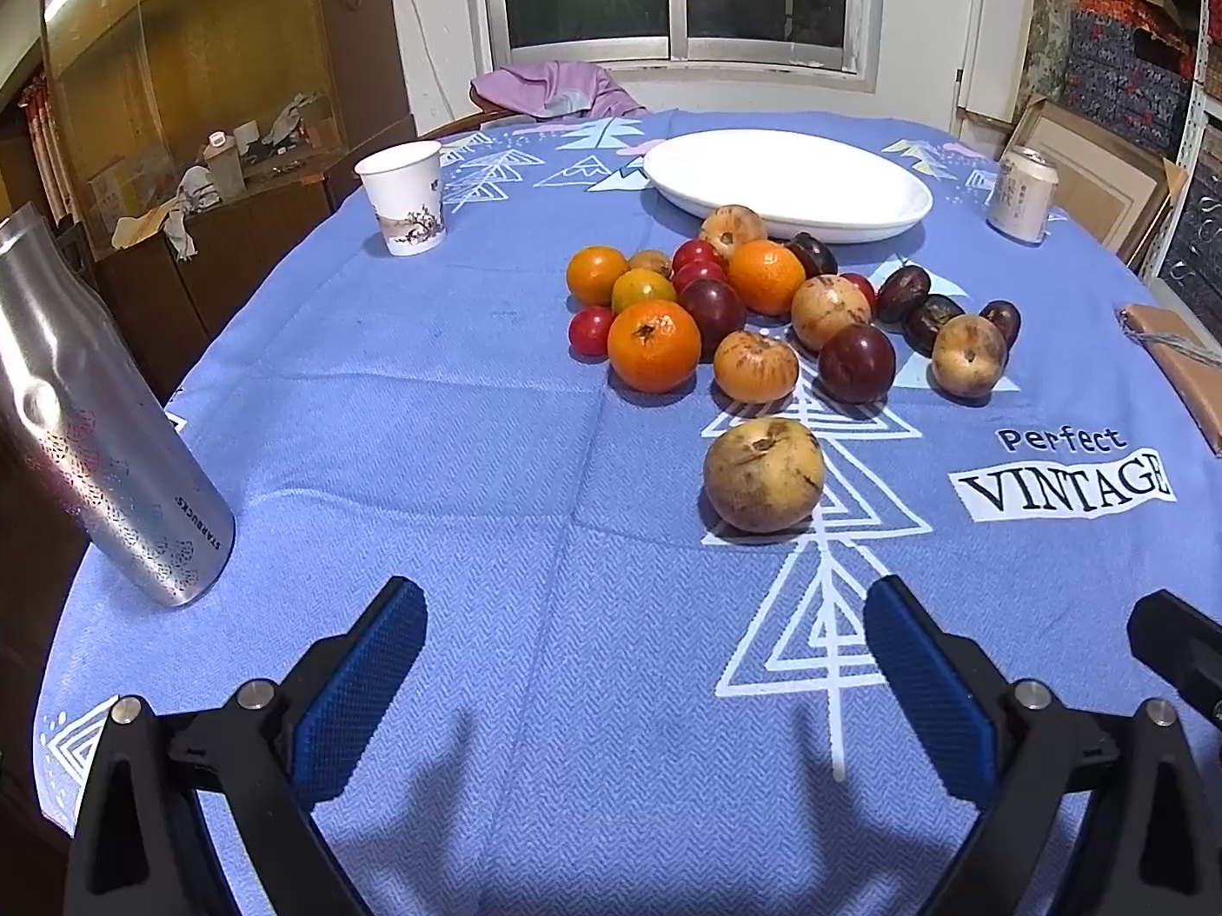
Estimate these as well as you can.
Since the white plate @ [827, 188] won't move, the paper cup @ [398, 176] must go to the right in the image to meet it.
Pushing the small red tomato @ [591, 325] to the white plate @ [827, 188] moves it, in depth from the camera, farther
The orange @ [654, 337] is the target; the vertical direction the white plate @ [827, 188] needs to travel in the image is down.
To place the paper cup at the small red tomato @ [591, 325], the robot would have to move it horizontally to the right in the image.
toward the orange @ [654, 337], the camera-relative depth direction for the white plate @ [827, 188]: closer
